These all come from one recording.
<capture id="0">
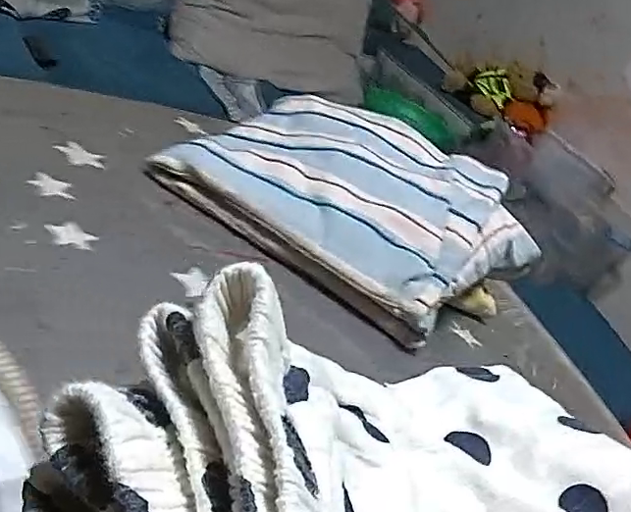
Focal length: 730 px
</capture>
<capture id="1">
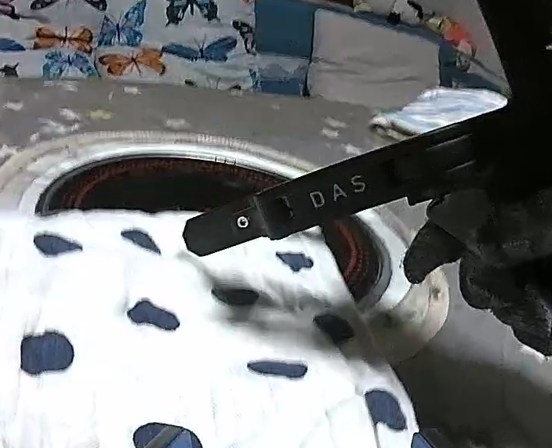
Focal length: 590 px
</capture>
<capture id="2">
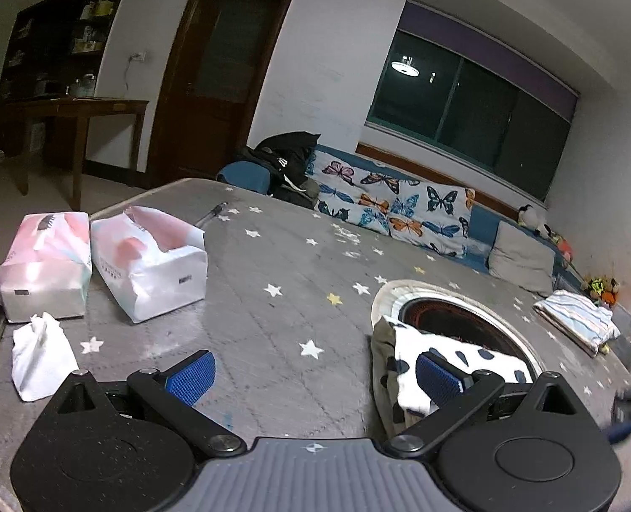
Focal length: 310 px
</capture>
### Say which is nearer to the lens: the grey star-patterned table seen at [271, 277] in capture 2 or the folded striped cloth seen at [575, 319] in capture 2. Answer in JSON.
{"value": "grey star-patterned table"}

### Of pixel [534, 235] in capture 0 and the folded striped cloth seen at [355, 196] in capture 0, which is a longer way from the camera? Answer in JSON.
{"value": "pixel [534, 235] in capture 0"}

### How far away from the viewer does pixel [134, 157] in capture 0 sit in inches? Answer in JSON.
{"value_in": 18}

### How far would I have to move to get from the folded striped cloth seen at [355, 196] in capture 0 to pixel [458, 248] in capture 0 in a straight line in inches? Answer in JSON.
{"value_in": 3}

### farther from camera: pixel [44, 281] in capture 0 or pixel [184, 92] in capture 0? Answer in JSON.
{"value": "pixel [184, 92] in capture 0"}

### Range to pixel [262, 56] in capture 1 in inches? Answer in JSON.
{"value_in": 85}

